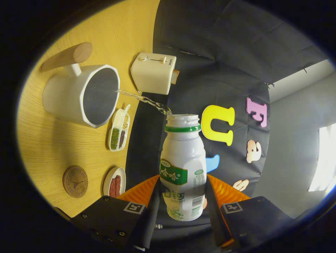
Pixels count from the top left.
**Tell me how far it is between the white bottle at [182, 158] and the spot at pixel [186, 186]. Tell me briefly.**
3.3 centimeters

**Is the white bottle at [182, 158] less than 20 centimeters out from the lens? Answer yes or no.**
yes

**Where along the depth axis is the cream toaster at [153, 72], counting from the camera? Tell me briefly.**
Close to 44.8 centimeters.

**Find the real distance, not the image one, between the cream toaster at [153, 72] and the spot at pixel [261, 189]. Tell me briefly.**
178.6 centimeters or so.

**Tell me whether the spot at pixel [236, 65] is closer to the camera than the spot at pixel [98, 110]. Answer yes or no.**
no

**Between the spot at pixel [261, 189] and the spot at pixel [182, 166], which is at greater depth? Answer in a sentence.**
The spot at pixel [261, 189] is the more distant one.

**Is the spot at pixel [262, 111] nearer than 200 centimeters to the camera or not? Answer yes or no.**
yes

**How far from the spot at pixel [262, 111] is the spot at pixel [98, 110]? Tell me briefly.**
Around 146.7 centimeters, point to point.

